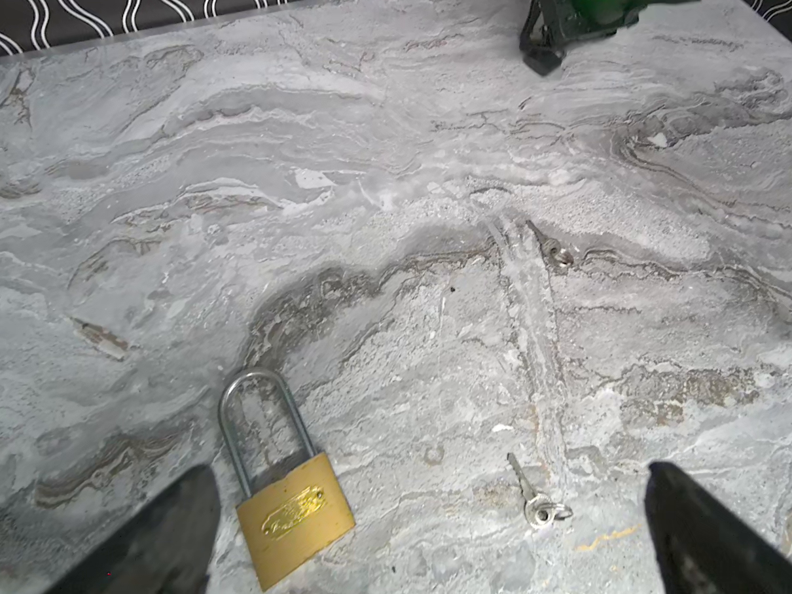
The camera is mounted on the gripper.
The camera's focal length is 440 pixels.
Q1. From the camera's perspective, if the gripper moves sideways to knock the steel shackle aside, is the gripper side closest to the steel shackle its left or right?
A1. left

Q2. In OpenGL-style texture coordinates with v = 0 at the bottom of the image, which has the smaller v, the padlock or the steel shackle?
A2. the padlock

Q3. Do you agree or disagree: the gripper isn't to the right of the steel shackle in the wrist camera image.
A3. disagree

